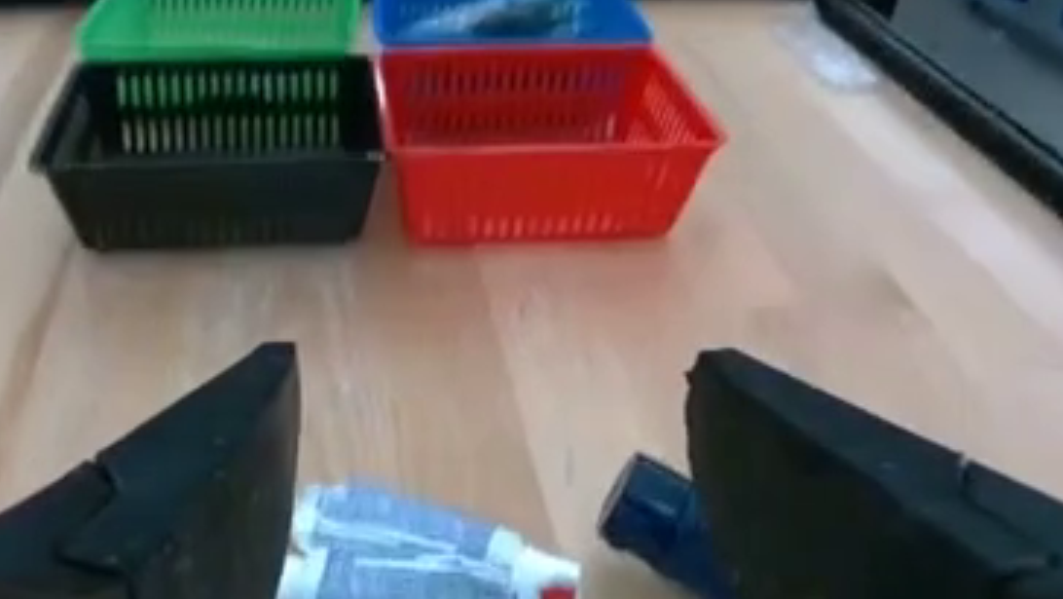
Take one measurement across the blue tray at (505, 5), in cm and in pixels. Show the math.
Real span ≈ 14.9 cm
Edge pixels: (372, 9), (631, 3)
Apparent span = sqrt((631 - 372)^2 + (9 - 3)^2) = 259 px
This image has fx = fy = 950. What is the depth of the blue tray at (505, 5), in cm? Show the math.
Distance from the camera = focal length * real span / apparent span = 950 * 14.9 / 259 = 54.7 cm
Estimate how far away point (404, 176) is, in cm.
41.0
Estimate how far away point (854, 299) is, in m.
0.413
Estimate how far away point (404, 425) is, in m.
0.347
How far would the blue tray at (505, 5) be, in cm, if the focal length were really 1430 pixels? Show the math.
Distance from the camera = focal length * real span / apparent span = 1430 * 14.9 / 259 = 82.3 cm
